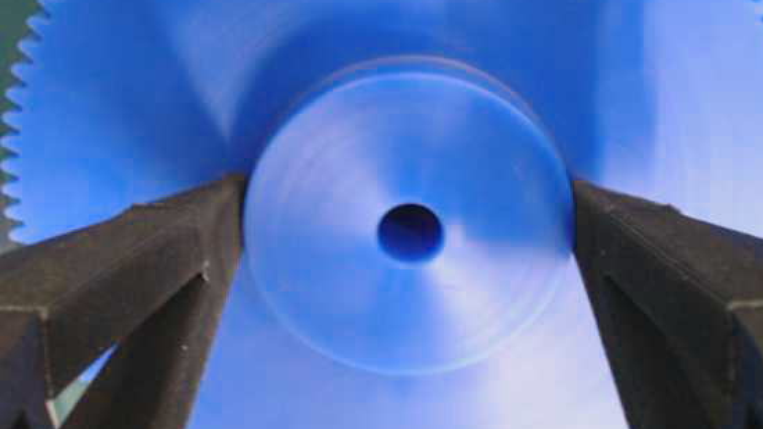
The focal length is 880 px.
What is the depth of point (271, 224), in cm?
16.2
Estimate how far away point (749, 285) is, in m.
0.10
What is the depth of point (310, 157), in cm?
15.8
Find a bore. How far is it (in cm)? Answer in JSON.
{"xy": [412, 231], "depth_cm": 17.4}
